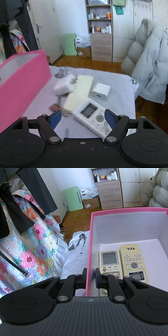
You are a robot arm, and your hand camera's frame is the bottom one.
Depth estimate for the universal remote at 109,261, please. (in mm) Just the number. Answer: 229
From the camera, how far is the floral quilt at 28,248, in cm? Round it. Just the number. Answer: 68
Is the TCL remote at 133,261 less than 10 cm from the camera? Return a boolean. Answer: false
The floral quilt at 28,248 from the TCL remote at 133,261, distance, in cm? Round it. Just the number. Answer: 74
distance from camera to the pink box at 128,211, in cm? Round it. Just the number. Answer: 19
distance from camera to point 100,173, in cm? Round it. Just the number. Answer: 143
